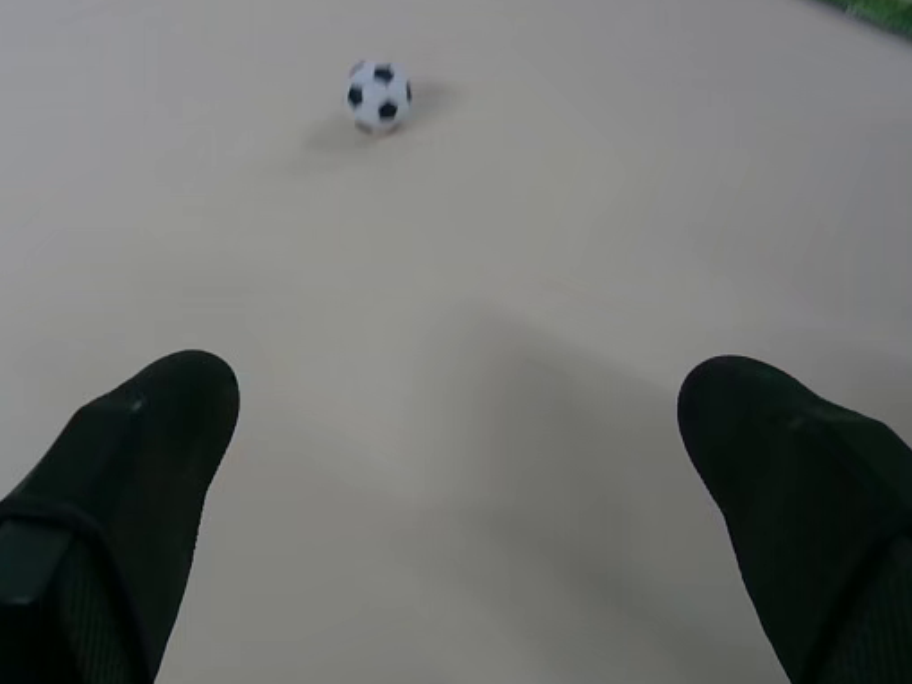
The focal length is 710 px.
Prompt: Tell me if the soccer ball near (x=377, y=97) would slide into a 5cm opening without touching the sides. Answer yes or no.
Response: yes

